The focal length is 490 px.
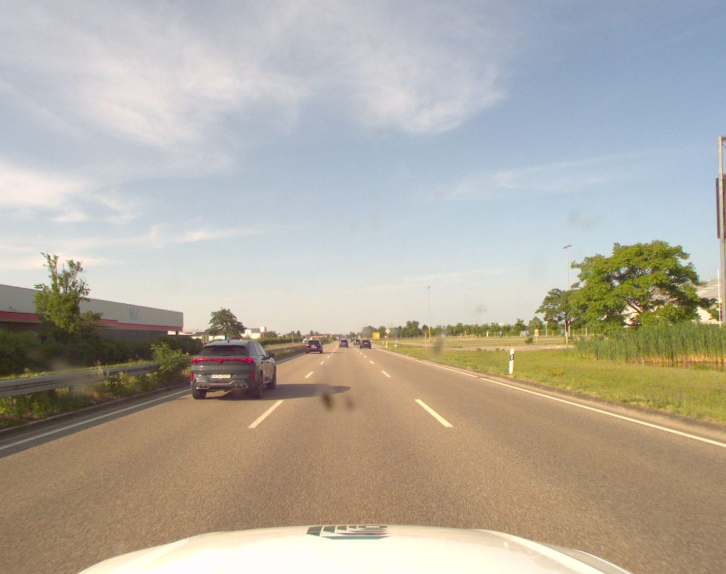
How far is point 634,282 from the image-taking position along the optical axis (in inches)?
1597

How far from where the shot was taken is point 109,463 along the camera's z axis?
594 centimetres

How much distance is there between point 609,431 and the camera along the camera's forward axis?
8080mm

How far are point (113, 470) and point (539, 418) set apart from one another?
739 cm

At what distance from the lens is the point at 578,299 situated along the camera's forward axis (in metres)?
44.9

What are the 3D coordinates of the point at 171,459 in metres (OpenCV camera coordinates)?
(-2.54, 2.25, 6.18)

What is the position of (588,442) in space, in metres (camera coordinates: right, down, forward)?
(3.26, 2.25, 7.11)

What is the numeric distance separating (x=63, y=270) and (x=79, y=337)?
7.02m

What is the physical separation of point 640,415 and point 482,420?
10.7ft

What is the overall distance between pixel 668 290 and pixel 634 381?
25622mm

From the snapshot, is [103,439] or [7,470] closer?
[7,470]

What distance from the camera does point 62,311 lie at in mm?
49407

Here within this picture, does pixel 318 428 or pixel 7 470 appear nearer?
pixel 7 470

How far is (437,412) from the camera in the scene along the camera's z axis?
10140mm

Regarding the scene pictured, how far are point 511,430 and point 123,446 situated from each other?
20.2 feet

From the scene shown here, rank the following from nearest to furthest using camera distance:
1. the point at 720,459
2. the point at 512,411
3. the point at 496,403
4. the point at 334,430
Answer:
1. the point at 720,459
2. the point at 334,430
3. the point at 512,411
4. the point at 496,403

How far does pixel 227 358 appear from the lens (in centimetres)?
1145

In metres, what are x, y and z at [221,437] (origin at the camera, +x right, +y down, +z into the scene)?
(-2.30, 2.39, 7.60)

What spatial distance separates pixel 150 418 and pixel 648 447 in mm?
8734

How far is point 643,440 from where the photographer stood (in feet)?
23.8

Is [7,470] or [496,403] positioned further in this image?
[496,403]

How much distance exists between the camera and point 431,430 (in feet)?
26.8

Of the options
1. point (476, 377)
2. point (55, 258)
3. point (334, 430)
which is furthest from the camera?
point (55, 258)
